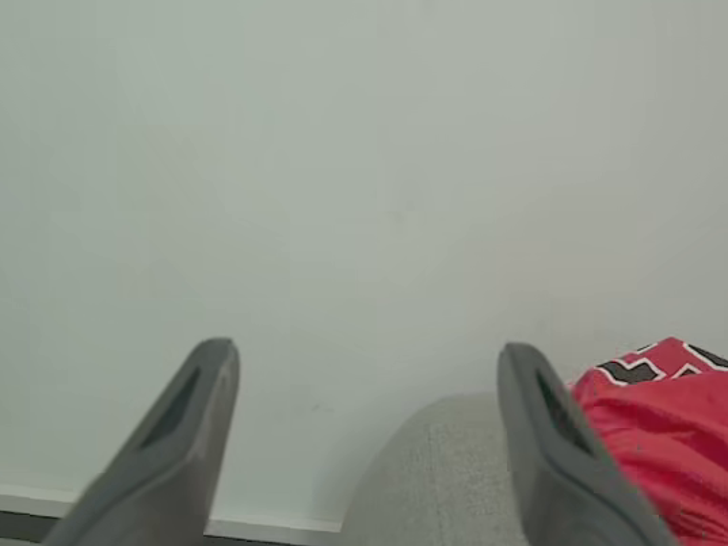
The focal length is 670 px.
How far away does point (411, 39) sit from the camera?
0.52 meters

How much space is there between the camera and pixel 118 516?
0.07 m

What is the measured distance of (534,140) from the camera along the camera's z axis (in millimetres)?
545

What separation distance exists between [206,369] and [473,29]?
473 mm

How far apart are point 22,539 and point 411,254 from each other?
1.709 feet

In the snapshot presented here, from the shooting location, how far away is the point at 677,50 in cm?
51.9

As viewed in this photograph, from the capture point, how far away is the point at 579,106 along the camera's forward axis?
1.756 feet

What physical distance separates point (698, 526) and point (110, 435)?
0.55m

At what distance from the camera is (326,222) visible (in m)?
0.57

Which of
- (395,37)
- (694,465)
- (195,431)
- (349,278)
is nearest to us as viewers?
(195,431)

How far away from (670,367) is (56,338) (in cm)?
51.8

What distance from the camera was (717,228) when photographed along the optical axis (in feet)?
1.88

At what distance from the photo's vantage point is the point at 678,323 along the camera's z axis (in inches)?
23.87

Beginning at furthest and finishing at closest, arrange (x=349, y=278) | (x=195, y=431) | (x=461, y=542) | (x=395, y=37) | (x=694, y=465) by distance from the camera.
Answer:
(x=349, y=278), (x=395, y=37), (x=461, y=542), (x=694, y=465), (x=195, y=431)

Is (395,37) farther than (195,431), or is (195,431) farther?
(395,37)

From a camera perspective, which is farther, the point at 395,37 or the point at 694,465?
the point at 395,37

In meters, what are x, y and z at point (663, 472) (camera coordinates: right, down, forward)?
(0.138, 0.092, 0.297)

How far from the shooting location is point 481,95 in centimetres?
53.2

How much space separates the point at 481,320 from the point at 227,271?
0.23 metres

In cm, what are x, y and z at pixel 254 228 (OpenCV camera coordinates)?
(-9.7, -3.9, 57.1)

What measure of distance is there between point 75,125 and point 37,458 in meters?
0.34

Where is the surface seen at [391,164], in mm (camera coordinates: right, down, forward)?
(20, -90, 552)

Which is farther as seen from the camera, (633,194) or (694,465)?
(633,194)
